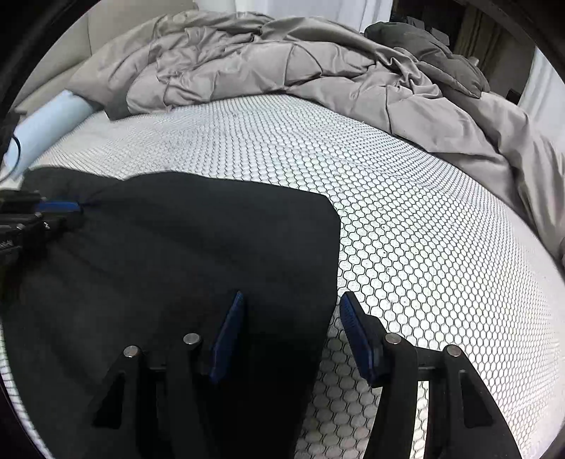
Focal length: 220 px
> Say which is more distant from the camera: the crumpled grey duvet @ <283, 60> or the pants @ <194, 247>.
crumpled grey duvet
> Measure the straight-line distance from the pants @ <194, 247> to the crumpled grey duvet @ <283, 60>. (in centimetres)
49.5
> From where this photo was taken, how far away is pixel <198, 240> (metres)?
0.153
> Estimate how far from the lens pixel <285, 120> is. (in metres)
0.316
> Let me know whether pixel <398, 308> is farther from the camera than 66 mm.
yes
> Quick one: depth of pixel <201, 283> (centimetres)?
13.5
